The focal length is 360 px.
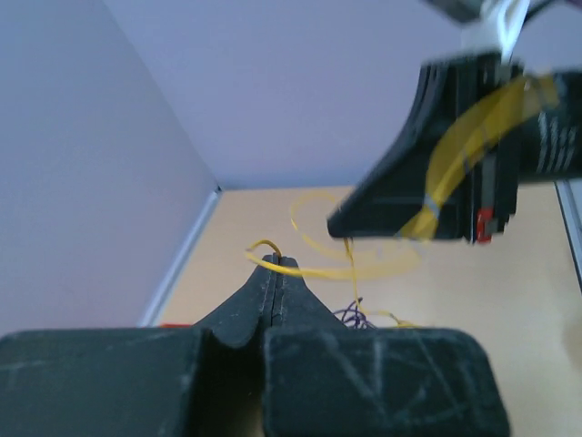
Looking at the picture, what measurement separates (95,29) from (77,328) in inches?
20.13

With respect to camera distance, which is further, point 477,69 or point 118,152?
point 118,152

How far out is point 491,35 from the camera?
188 millimetres

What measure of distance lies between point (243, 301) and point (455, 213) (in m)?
0.166

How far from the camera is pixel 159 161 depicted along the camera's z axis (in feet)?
2.465

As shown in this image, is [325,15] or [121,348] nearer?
[121,348]

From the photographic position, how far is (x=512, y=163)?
185 millimetres

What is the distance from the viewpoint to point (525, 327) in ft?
1.646

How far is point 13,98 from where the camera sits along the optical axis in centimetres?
49.5

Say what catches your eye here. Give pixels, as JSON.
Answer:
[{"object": "yellow wire", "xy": [364, 269]}]

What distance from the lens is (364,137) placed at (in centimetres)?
70.8

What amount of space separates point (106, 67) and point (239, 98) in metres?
0.243

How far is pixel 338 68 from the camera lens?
2.031 feet

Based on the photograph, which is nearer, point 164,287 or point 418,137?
point 418,137

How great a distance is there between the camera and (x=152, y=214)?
0.737m

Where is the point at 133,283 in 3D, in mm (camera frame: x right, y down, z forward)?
(-314, 117, 693)

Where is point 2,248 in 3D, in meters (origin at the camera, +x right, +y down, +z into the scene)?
(-0.401, 0.034, 0.484)

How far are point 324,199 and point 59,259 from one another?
20.30 inches
